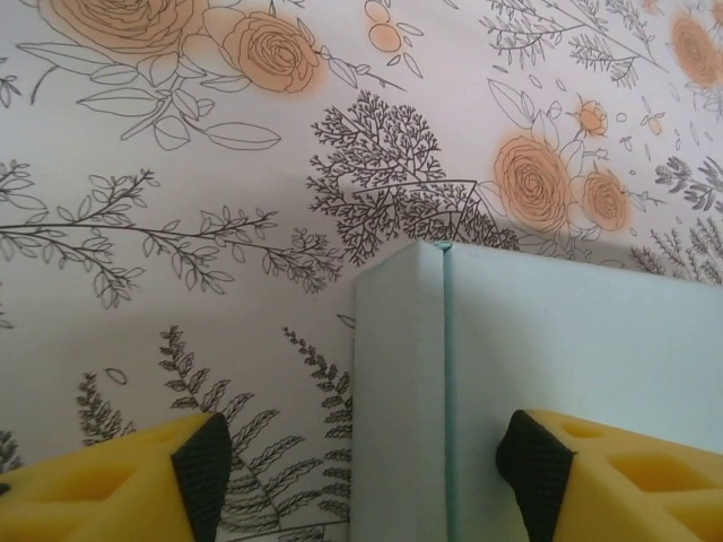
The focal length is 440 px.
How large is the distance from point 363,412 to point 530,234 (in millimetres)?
96

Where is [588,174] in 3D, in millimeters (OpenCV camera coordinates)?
(96, -42, 188)

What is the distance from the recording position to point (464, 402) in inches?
3.65

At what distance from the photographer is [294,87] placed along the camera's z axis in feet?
0.440

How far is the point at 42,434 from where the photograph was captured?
0.092 m

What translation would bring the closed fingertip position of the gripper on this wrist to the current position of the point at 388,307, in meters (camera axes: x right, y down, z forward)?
(0.004, -0.026, 0.014)

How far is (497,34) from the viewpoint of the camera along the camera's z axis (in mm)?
180

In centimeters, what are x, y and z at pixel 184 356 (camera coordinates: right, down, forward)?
(-4.4, 2.1, 10.7)

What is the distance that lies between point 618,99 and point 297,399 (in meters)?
0.203

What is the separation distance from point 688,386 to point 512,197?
8.2cm

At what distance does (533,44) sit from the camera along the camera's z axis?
0.618ft

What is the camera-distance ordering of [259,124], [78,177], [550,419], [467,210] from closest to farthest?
1. [550,419]
2. [78,177]
3. [259,124]
4. [467,210]

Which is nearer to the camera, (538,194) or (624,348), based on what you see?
(624,348)

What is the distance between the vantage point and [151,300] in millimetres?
106

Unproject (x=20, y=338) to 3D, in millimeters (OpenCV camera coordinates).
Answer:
(-74, 14, 94)

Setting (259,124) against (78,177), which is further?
(259,124)

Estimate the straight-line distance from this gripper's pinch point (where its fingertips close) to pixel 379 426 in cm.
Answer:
1.2

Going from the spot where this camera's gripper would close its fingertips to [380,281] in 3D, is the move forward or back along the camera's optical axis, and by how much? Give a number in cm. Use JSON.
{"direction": "forward", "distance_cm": 2.1}

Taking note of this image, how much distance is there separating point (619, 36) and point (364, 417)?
0.750 ft

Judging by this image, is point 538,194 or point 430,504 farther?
point 538,194

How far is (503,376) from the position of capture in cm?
9.8

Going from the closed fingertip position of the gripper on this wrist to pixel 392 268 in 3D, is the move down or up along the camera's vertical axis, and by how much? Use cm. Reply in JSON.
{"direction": "up", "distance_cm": 3.5}

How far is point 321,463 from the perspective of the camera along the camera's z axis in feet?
0.381

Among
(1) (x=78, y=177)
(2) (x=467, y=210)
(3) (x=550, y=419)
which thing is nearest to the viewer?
(3) (x=550, y=419)

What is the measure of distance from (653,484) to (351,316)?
0.261ft

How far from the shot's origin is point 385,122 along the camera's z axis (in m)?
0.147

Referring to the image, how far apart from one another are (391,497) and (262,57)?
0.410 feet
